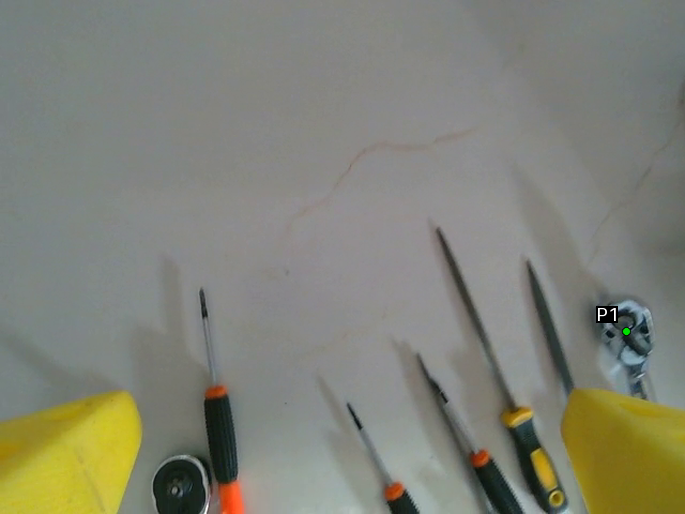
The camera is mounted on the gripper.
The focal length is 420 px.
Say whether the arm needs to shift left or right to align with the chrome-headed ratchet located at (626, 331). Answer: Right, that's it.
